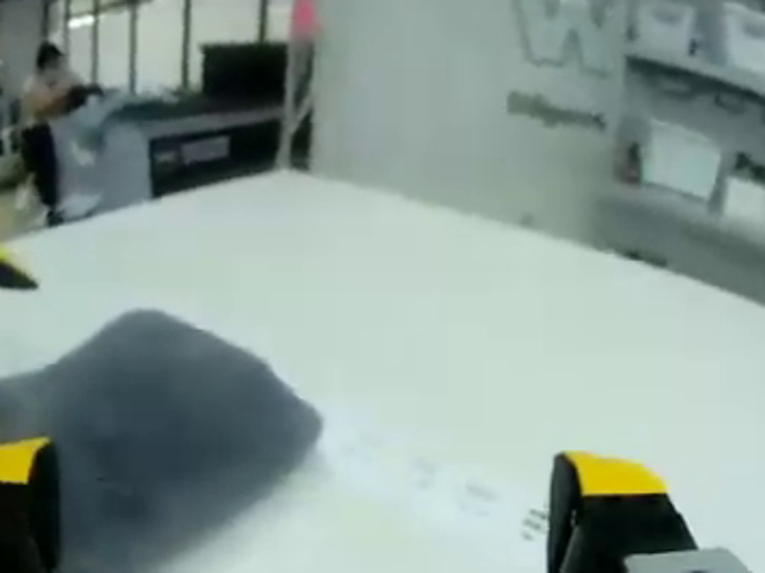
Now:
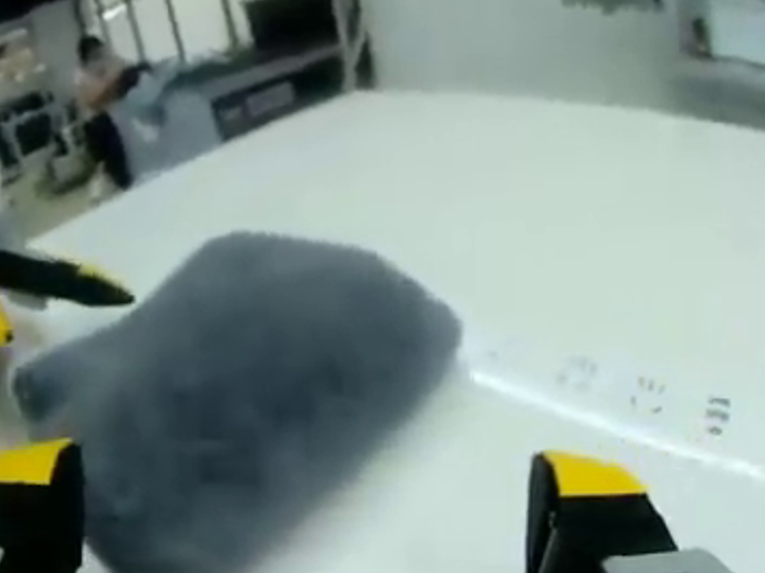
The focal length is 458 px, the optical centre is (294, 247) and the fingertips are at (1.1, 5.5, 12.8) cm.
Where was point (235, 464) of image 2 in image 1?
[136, 502]
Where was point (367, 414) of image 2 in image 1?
[239, 481]
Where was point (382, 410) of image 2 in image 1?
[251, 480]
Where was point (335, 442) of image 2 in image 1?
[213, 498]
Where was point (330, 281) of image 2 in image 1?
[226, 370]
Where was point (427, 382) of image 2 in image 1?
[290, 463]
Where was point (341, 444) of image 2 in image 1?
[218, 500]
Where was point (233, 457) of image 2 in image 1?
[134, 497]
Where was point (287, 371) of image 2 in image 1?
[182, 439]
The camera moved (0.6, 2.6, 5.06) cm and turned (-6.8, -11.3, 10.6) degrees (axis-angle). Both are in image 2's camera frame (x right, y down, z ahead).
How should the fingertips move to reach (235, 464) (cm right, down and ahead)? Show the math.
Same point in image 1: (136, 502)
Lens distortion: too large to triangulate
Depth ≈ 15.1 cm
Right of the camera ≈ -2.1 cm
Down from the camera ≈ 7.8 cm
Offset = (right, down, depth) − fingertips = (-2.1, 7.8, 15.1) − (1.1, 5.5, 12.8) = (-3.2, 2.3, 2.3) cm
Between the fingers? no
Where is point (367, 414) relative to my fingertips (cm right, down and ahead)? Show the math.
Same point in image 1: (239, 481)
Lens distortion: too large to triangulate
Depth ≈ 17.3 cm
Right of the camera ≈ 2.9 cm
Down from the camera ≈ 6.7 cm
Offset = (right, down, depth) − fingertips = (2.9, 6.7, 17.3) − (1.1, 5.5, 12.8) = (1.8, 1.2, 4.5) cm
Between the fingers? no
